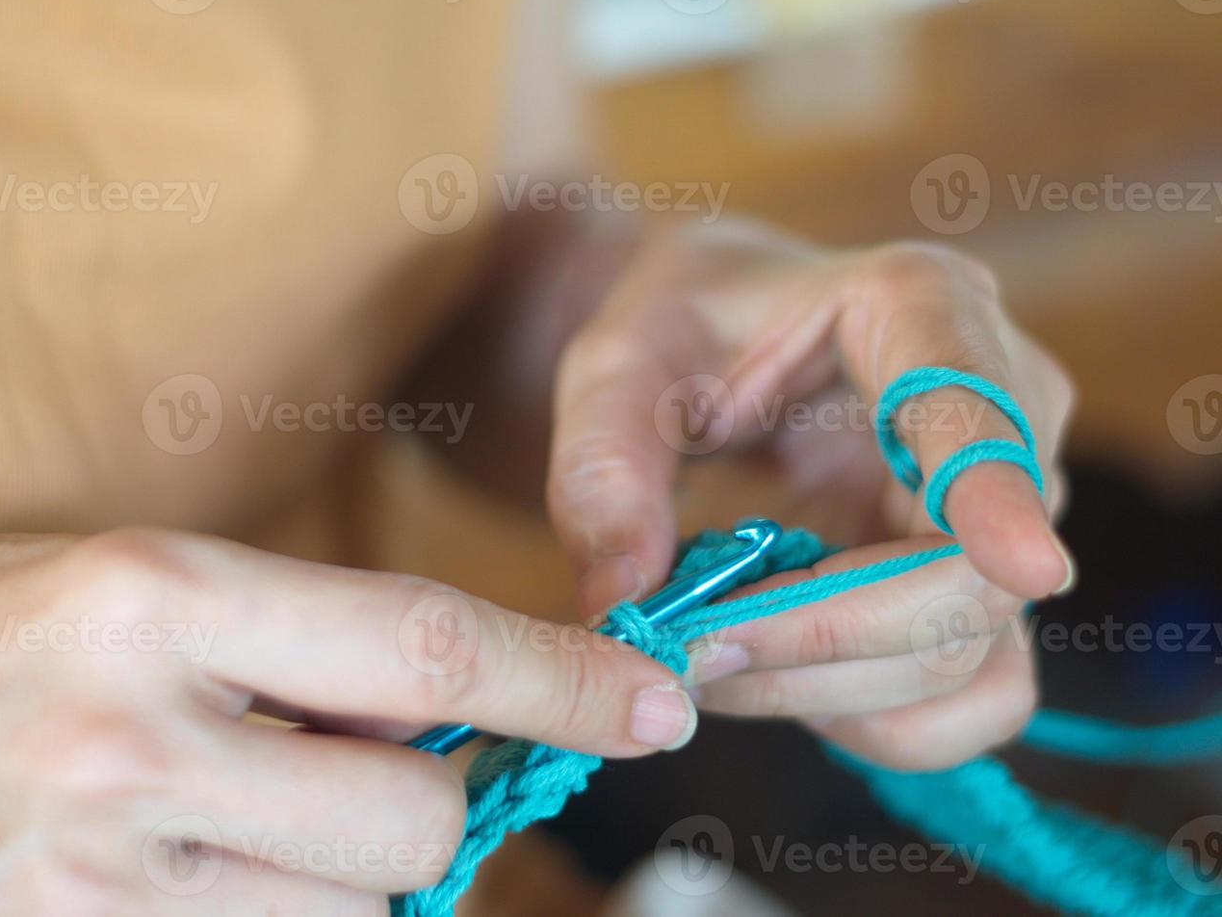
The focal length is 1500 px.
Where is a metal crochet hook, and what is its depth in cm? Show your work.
Pixel: (649, 609)
Edge pixels: (419, 749), (780, 530)
Apparent size = sqrt((780 - 419)**2 + (749 - 530)**2) = 422 px
True size ~ 6.0 cm
Distance from the camera = focal length * true size / apparent size = 1500 * 6.0 / 422 = 21.3 cm
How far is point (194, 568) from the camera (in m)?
0.18
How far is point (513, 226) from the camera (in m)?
0.31
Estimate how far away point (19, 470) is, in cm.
23.1
